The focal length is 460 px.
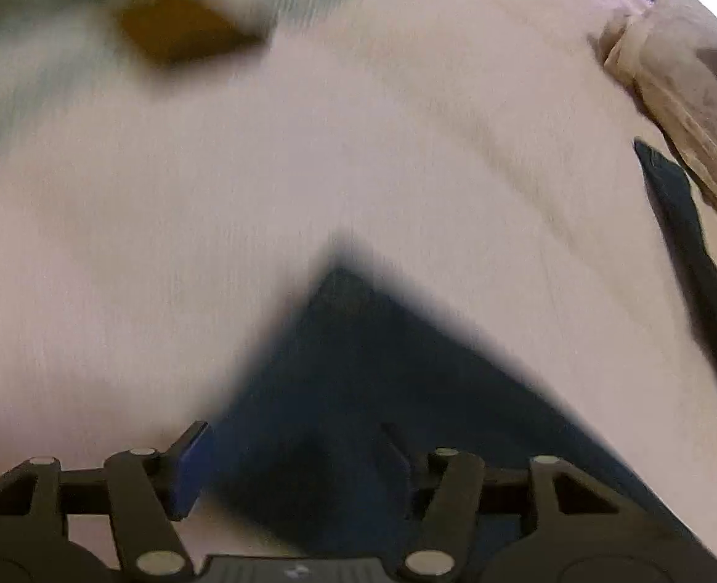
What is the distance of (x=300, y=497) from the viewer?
177 millimetres

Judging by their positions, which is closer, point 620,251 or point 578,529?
point 578,529

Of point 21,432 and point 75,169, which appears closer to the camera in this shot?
point 21,432

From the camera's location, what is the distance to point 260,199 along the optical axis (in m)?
0.23

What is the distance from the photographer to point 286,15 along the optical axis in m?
0.32

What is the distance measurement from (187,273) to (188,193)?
46mm

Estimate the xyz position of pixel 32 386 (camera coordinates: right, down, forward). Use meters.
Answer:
(-0.134, 0.037, 0.155)

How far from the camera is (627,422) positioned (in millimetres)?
256

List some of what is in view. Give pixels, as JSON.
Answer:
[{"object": "folded beige garment", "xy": [689, 90]}, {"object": "jeans", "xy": [369, 361]}]

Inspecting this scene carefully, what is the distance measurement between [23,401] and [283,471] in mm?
115

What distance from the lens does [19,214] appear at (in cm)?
18.5

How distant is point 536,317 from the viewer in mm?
263

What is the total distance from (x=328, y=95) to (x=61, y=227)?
0.18 meters

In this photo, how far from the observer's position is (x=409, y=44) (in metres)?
0.35

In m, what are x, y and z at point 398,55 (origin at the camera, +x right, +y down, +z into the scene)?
(0.037, -0.189, 0.336)

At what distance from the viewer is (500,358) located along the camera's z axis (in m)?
0.24

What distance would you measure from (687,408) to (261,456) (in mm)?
320
